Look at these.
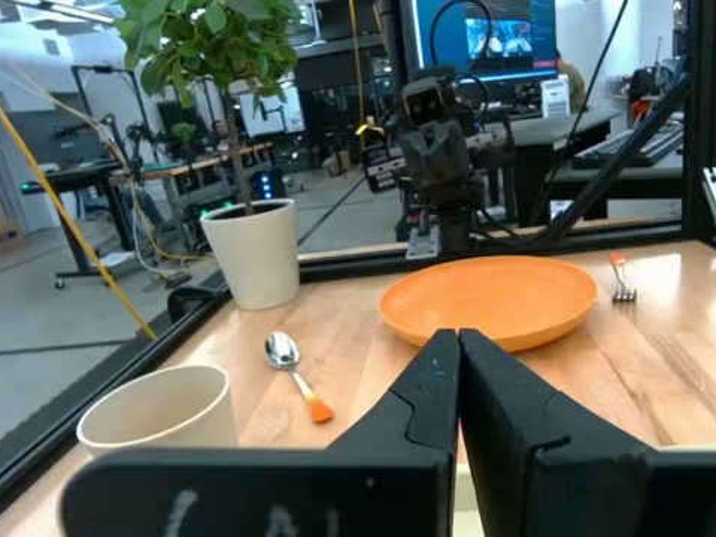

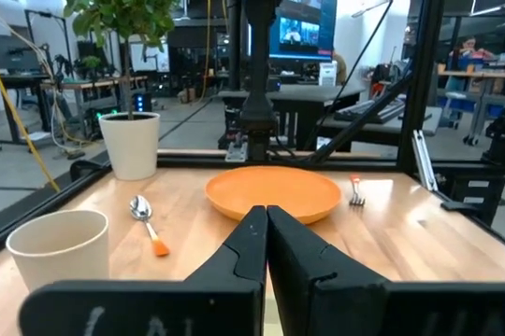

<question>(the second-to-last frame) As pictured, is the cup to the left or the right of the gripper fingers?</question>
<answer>Left</answer>
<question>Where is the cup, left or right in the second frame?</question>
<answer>Left</answer>
